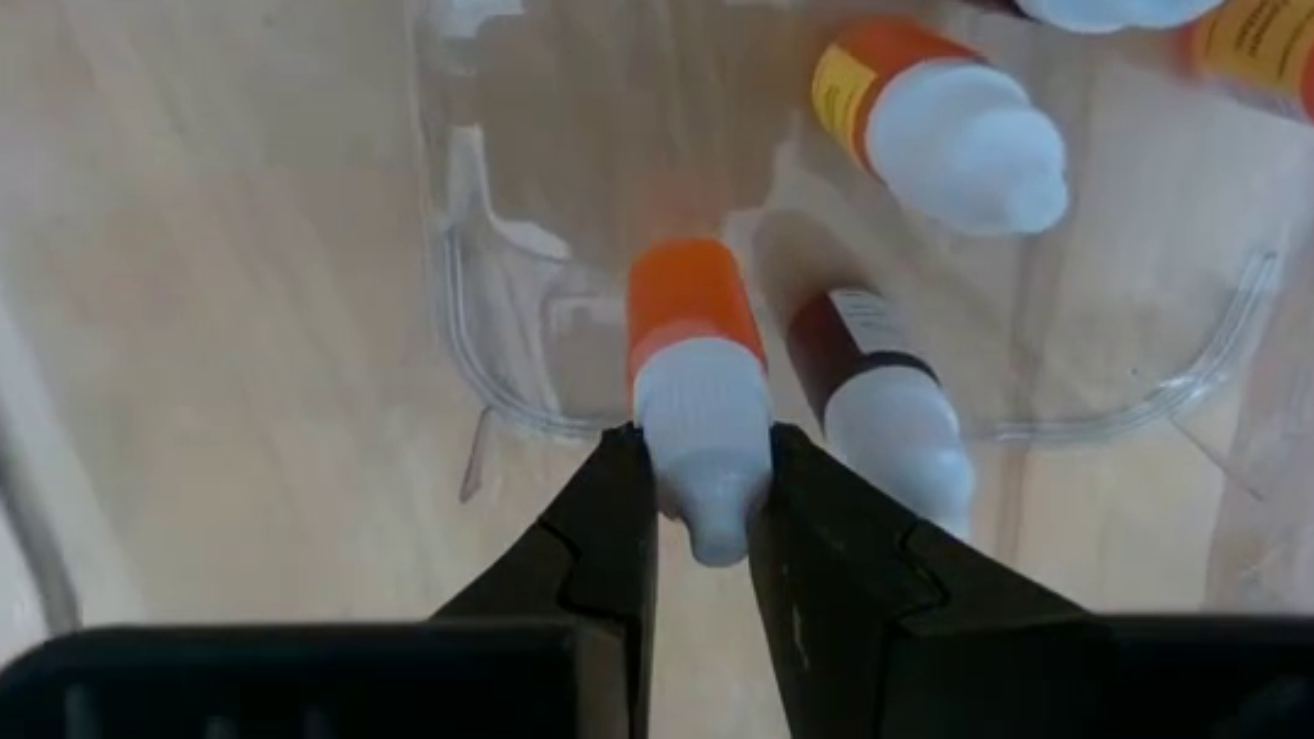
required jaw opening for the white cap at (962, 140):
2 cm
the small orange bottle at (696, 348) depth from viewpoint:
10 cm
